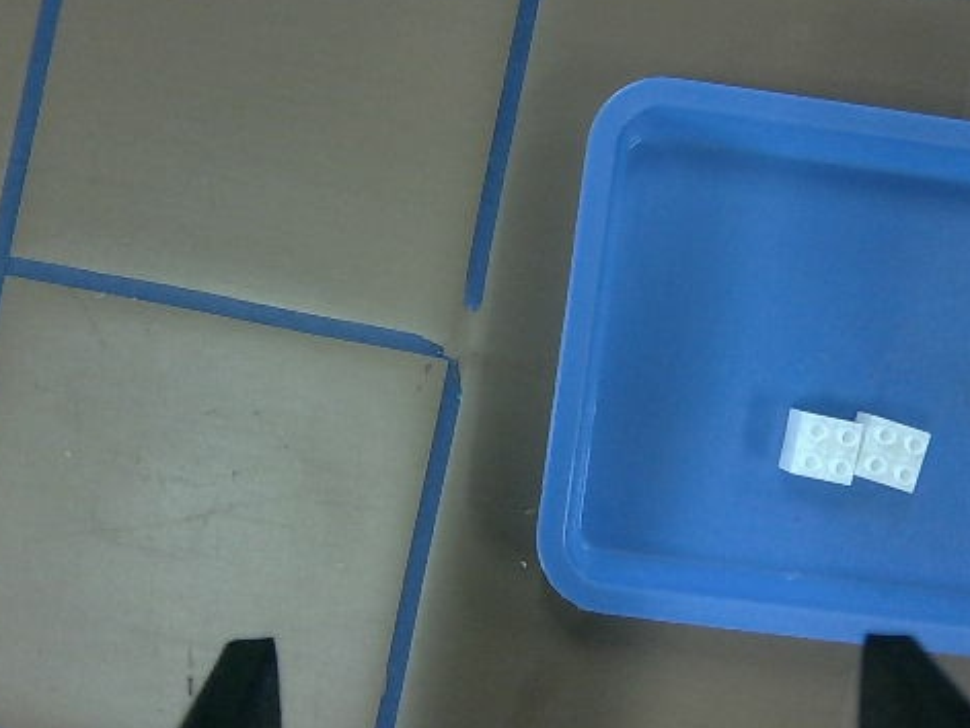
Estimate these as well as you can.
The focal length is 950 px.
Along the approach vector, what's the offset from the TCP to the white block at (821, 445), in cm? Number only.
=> 31.9
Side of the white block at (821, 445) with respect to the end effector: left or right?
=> right
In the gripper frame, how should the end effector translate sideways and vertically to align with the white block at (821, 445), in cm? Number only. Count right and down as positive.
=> (14.7, 5.0)
